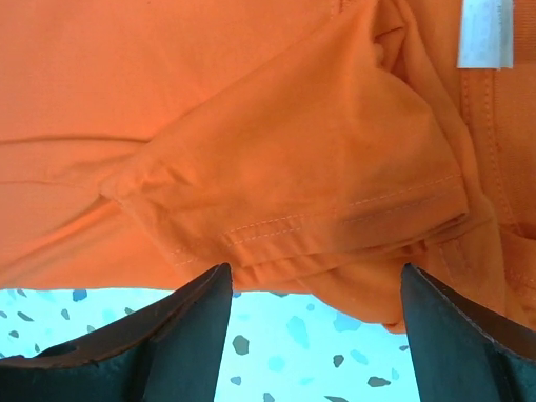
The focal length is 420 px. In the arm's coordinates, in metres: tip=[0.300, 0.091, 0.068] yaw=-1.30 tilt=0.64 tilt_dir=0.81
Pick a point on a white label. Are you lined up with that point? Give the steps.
White label: pixel (487, 23)
Going straight down, the gripper lands at: (348, 238)
Error right in the picture ≈ 0.047 m
Error up in the picture ≈ 0.088 m
Picture right, in the arm's axes = (cos(yaw), sin(yaw)) = (cos(-1.30), sin(-1.30)) = (0.267, -0.964)
Picture up, in the arm's axes = (-sin(yaw), cos(yaw)) = (0.964, 0.267)
Move = error right × picture right + error up × picture up = 0.047 × (0.267, -0.964) + 0.088 × (0.964, 0.267) = (0.097, -0.022) m
New position = tip + move = (0.300, 0.091) + (0.097, -0.022) = (0.397, 0.069) m
Length of the move = √(0.097² + (-0.022)²) = 0.099 m
Lined up (within 0.02 m)? 0.099 ≥ 0.02, so no
